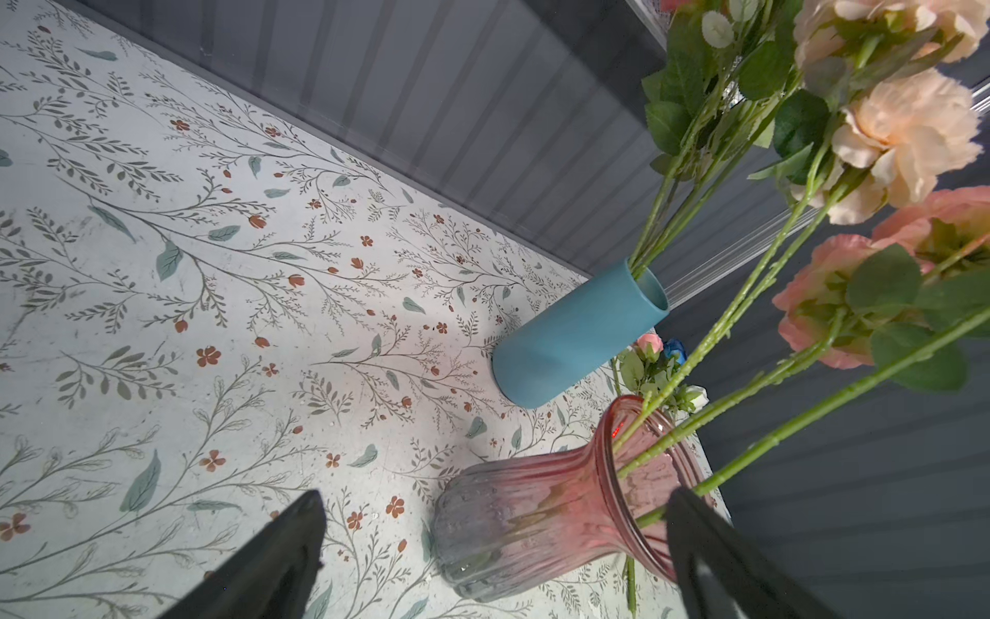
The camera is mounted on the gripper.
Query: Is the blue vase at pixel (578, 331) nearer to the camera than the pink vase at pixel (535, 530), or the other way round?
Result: the pink vase
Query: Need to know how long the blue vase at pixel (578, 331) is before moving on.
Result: approximately 224 millimeters
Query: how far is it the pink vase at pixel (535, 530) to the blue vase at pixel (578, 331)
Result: approximately 190 millimeters
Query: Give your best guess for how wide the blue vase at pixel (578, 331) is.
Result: approximately 84 millimeters
